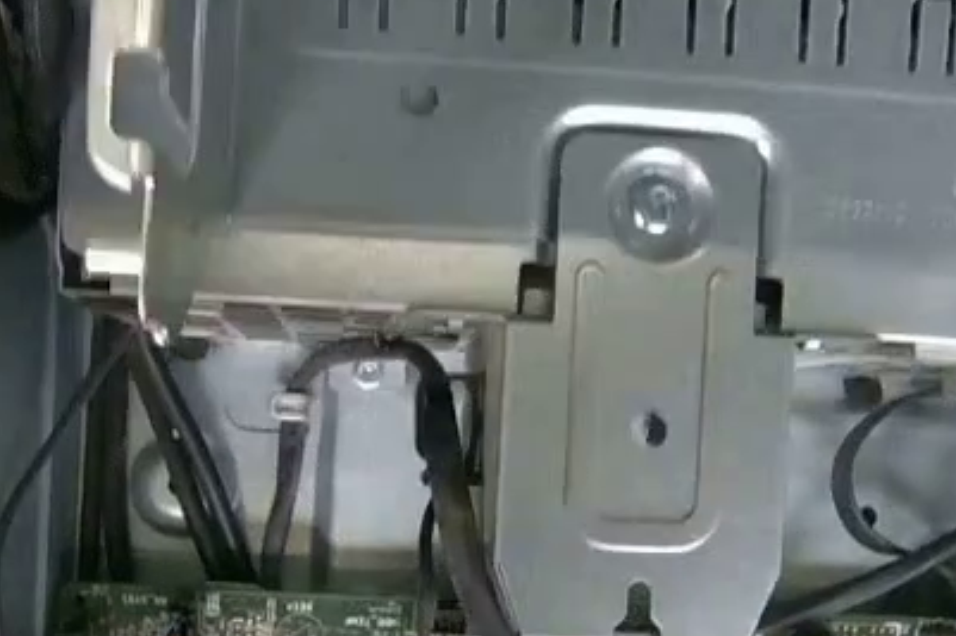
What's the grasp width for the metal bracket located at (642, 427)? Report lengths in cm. 4.9 cm.
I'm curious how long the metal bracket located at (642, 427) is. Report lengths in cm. 8.4 cm.
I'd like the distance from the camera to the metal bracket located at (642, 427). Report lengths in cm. 15.8 cm.
